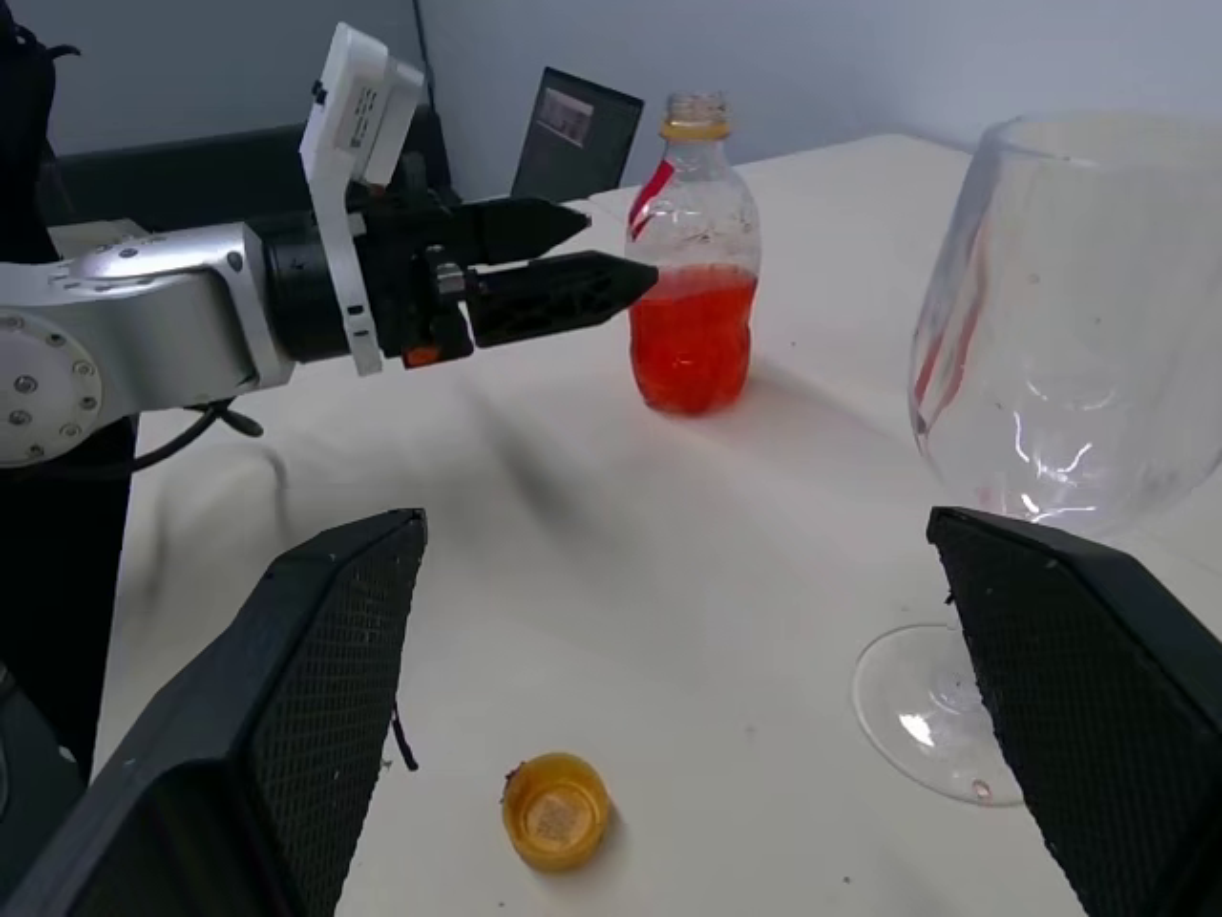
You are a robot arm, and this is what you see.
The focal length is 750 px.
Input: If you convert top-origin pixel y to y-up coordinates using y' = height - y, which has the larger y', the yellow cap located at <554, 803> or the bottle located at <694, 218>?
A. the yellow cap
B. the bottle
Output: B.
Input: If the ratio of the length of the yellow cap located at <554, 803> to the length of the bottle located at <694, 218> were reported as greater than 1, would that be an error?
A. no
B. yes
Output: B.
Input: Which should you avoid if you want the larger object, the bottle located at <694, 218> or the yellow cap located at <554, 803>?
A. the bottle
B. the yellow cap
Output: B.
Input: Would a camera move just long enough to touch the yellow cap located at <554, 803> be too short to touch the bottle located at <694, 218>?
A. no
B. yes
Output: B.
